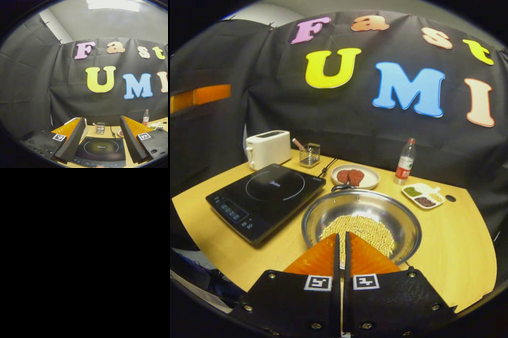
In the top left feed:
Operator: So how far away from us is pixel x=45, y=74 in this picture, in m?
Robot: 0.917 metres
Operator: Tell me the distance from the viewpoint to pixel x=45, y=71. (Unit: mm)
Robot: 924 millimetres
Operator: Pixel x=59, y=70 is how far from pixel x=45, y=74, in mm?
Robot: 214 millimetres
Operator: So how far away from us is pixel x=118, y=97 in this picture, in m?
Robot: 0.725 metres
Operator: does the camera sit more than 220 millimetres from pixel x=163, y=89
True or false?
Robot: true
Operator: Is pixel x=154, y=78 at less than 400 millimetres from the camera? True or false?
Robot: false
